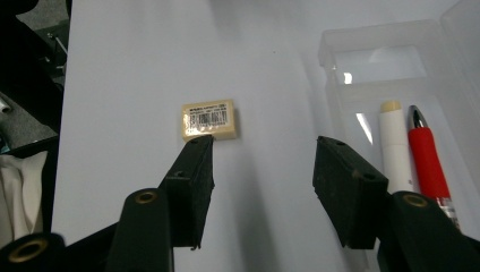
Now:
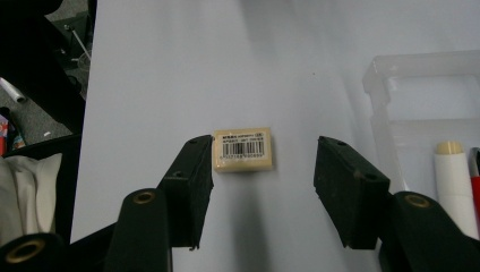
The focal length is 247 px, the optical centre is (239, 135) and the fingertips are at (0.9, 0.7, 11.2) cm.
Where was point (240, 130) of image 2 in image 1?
[205, 103]
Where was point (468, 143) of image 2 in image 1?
[406, 101]
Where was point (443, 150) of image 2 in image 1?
[384, 107]
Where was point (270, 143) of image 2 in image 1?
[232, 112]
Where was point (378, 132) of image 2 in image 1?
[331, 99]
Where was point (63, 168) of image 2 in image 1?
[48, 162]
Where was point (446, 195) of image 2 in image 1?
[387, 146]
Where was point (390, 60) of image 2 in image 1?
[338, 33]
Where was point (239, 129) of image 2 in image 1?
[204, 102]
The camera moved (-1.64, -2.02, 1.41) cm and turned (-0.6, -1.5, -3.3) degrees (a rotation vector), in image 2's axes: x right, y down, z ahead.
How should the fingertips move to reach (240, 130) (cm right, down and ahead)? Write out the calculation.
Same point in image 1: (205, 103)
Lens distortion: small
Without the rotation = (205, 103) rotated by (0.6, 1.5, 3.3) degrees = (213, 99)
Parallax in y = 99 − 130 = -31 px
Pixels from centre = 99 − 135 = -36 px
Depth = (focal length × move down − pixels from centre × move ahead) / parallax = (247 × (-2.02) − (-36) × 1.41) / (-31) = (-498.94 − (-50.76)) / (-31) = -448.18 / (-31) = 14.5 cm
Right of the camera = (x − centre x) × depth / focal length = (240 − 239) × 14.5 / 247 = 0.1 cm
Down from the camera = (y − centre y) × depth / focal length = (130 − 135) × 14.5 / 247 = -0.3 cm
From the fingertips = (right, down, depth) − fingertips = (0.1, -0.3, 14.5) − (0.9, 0.7, 11.2) = (-0.8, -1.0, 3.3) cm
Would closing now pinch that exact spot? no
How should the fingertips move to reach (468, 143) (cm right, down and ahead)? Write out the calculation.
Same point in image 1: (406, 101)
Lens distortion: small
Without the rotation = (406, 101) rotated by (0.6, 1.5, 3.3) degrees = (418, 108)
Parallax in x = 418 − 468 = -50 px
Pixels from centre = 418 − 239 = 179 px
Depth = (focal length × move right − pixels from centre × move ahead) / parallax = (247 × (-1.64) − 179 × 1.41) / (-50) = (-405.08 − 252.39) / (-50) = -657.47 / (-50) = 13.1 cm
Right of the camera = (x − centre x) × depth / focal length = (468 − 239) × 13.1 / 247 = 12.1 cm
Down from the camera = (y − centre y) × depth / focal length = (143 − 135) × 13.1 / 247 = 0.4 cm
From the fingertips = (right, down, depth) − fingertips = (12.1, 0.4, 13.1) − (0.9, 0.7, 11.2) = (11.2, -0.3, 1.9) cm
Would closing now pinch that exact spot? no
